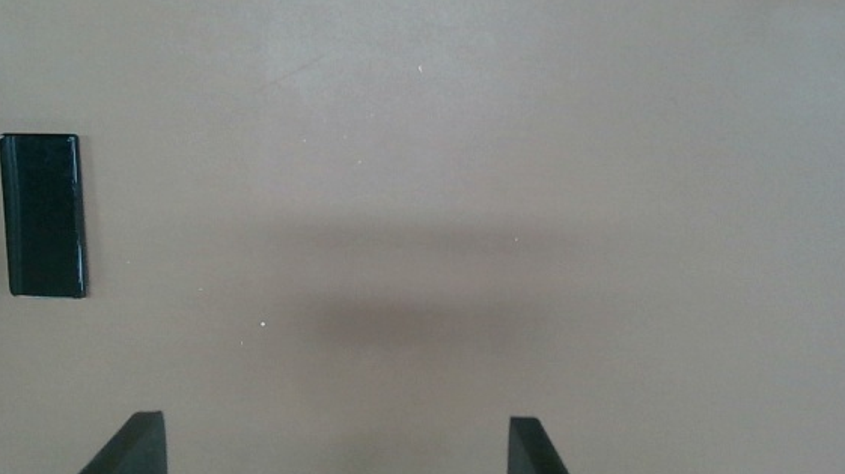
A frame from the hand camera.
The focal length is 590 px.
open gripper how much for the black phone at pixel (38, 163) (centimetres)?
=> About 7.7 centimetres across.
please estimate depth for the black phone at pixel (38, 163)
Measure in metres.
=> 0.543 metres from the camera.
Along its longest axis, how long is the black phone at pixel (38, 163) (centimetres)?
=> It comes to about 15.5 centimetres.
